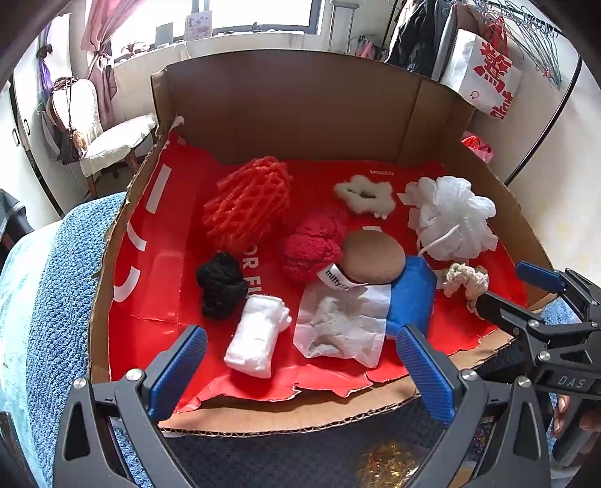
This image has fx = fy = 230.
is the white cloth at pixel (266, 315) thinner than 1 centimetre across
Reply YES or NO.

NO

